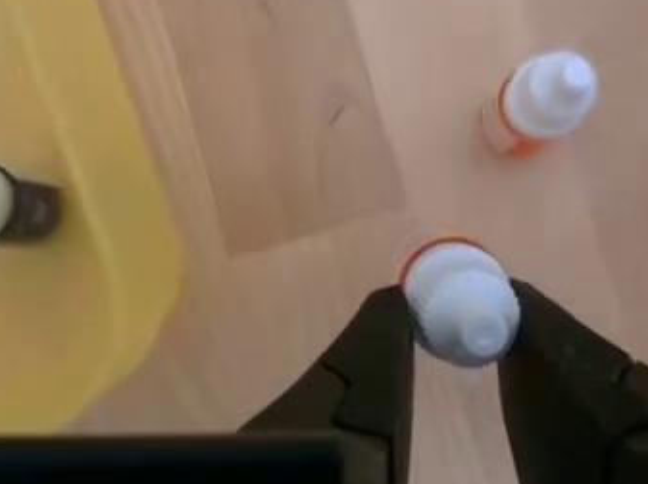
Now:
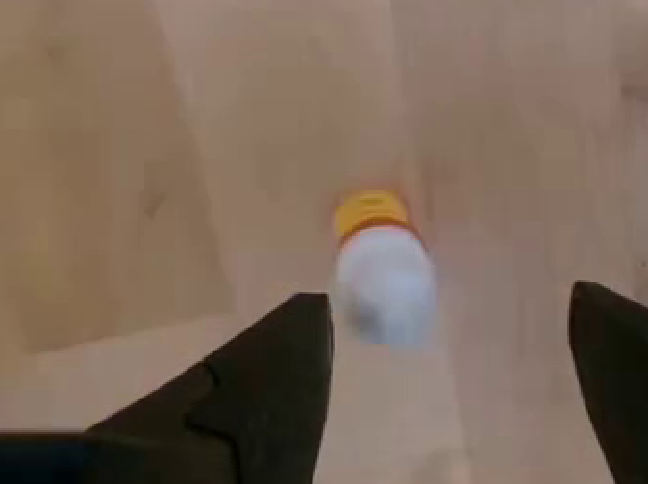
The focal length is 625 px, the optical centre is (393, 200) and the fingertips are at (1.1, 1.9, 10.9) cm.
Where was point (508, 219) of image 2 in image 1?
[628, 108]
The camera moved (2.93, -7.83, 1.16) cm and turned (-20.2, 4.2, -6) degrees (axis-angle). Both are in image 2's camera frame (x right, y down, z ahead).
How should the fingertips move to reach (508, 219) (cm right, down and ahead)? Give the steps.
In image 1: (628, 108)
Lens distortion: small
Corrected for the turn = (628, 108) rotated by (20.2, -4.2, 6) degrees = (622, -107)
Disparity in y = -107 - 219 = -326 px
Pixels from centre = -107 - 200 = -307 px
Depth = (focal length · move down - pixels from centre · move ahead) / disparity = (625 · (-7.83) - (-307) · 1.16) / (-326) = (-4893.75 - (-356.12)) / (-326) = -4537.63 / (-326) = 13.9 cm
Right of the camera = (x - centre x) · depth / focal length = (508 - 393) · 13.9 / 625 = 2.6 cm
Down from the camera = (y - centre y) · depth / focal length = (219 - 200) · 13.9 / 625 = 0.4 cm
Offset = (right, down, depth) - fingertips = (2.6, 0.4, 13.9) - (1.1, 1.9, 10.9) = (1.5, -1.5, 3.0) cm
Between the fingers? no
